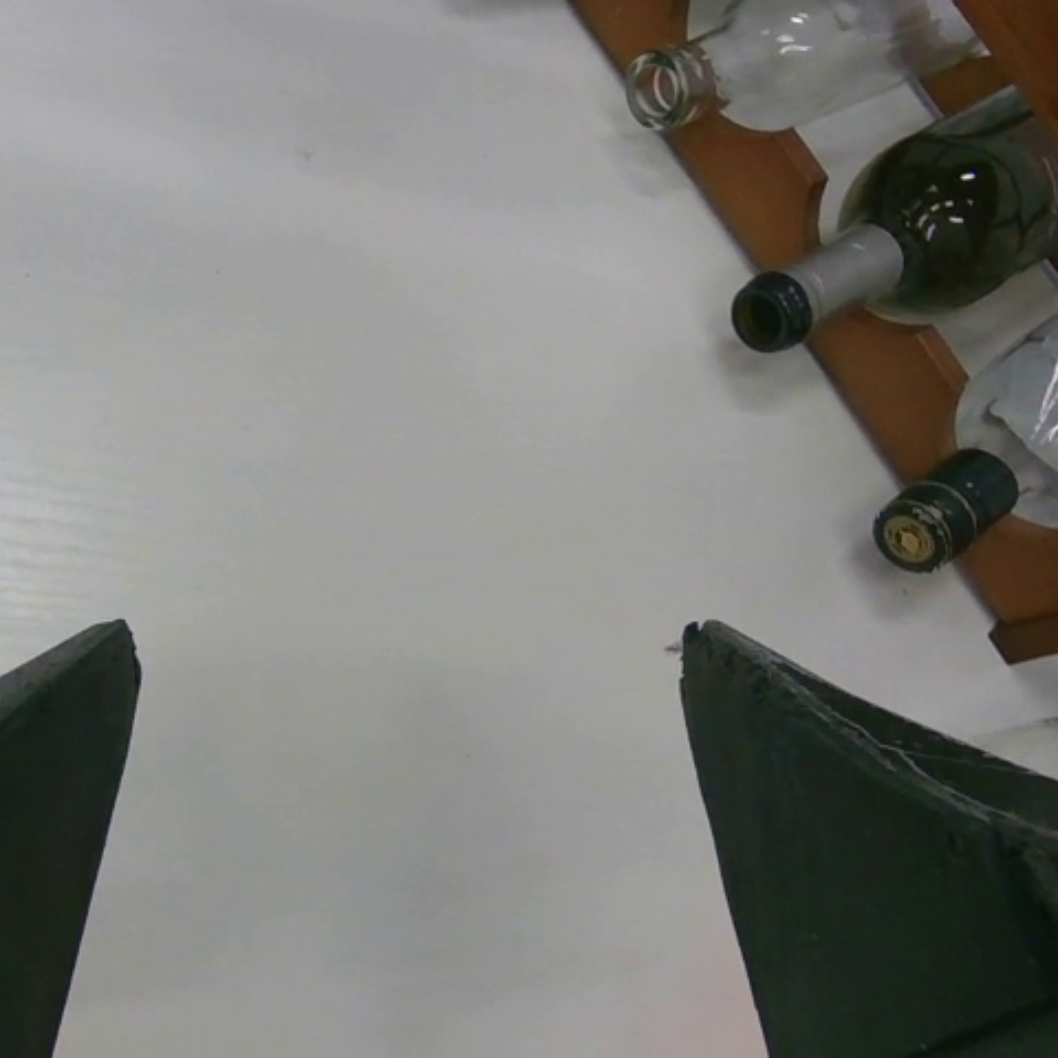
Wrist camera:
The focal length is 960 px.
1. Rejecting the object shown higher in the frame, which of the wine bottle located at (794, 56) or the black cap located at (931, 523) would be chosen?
the black cap
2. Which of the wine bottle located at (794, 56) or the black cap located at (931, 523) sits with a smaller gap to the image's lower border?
the black cap
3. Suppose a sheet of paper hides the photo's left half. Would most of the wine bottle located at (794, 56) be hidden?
no
